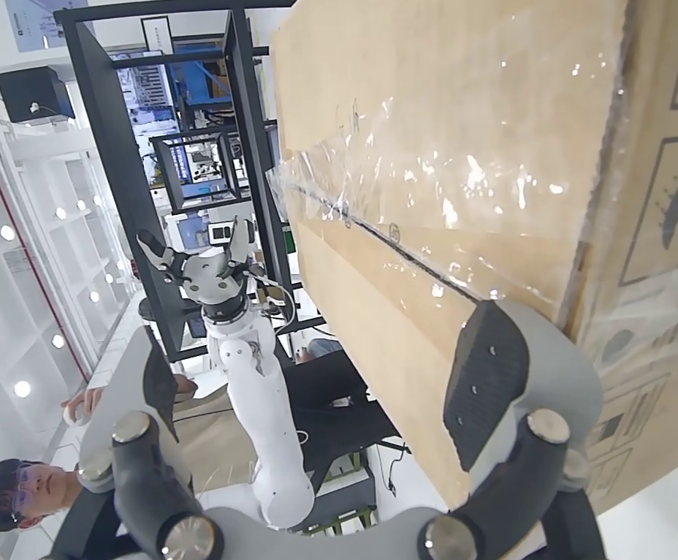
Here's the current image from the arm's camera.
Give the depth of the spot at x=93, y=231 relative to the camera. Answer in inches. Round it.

190 in or so.

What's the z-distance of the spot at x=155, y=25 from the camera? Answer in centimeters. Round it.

The depth is 318 cm.

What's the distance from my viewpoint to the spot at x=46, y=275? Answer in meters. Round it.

The spot at x=46, y=275 sits about 3.86 m away.

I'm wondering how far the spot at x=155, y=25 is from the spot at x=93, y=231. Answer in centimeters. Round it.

It comes to 294 cm.

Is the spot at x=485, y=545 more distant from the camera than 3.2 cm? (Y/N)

Y.

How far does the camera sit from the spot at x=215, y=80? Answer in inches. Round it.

The spot at x=215, y=80 sits about 128 in away.

